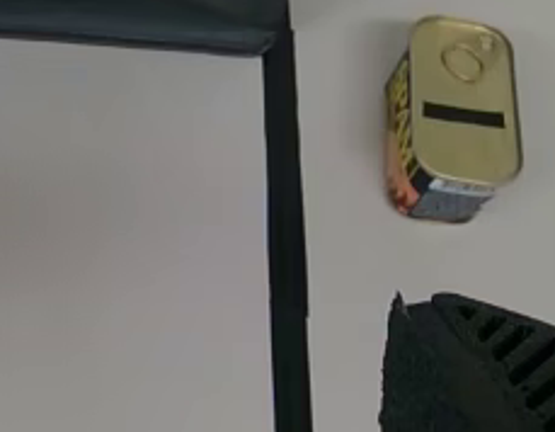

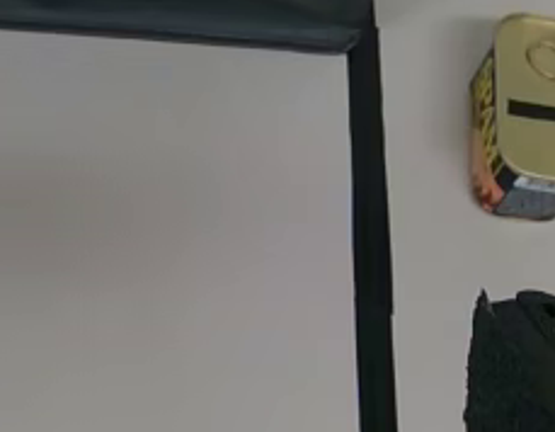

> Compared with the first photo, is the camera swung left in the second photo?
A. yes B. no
A
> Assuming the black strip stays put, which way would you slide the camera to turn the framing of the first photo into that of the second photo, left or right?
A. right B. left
B
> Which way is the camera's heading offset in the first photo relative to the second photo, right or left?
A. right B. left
A
